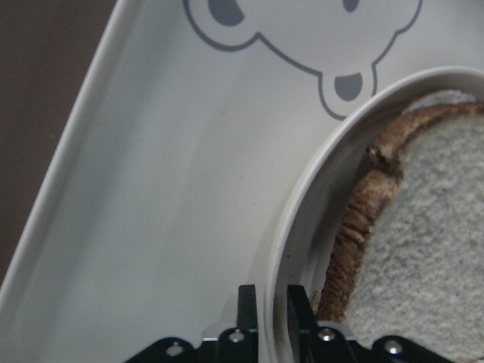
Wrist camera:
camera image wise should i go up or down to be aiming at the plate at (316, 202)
Needs to go up.
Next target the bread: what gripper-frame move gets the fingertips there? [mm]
Shift 57 mm to the right, 20 mm up and 7 mm back.
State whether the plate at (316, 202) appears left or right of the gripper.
Right, that's it.
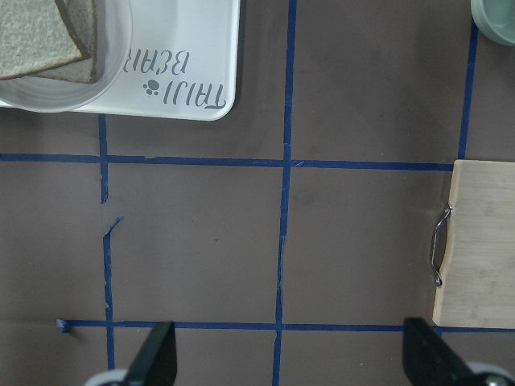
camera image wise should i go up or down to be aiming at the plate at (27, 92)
Needs to go up.
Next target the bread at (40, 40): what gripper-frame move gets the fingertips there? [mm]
Shift 237 mm to the left, 188 mm up and 243 mm forward.
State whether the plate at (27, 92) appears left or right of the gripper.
Left, that's it.
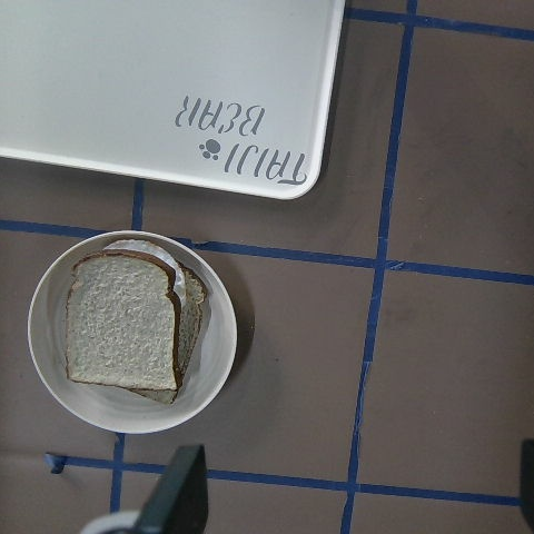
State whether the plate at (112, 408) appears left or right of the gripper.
Left, that's it.
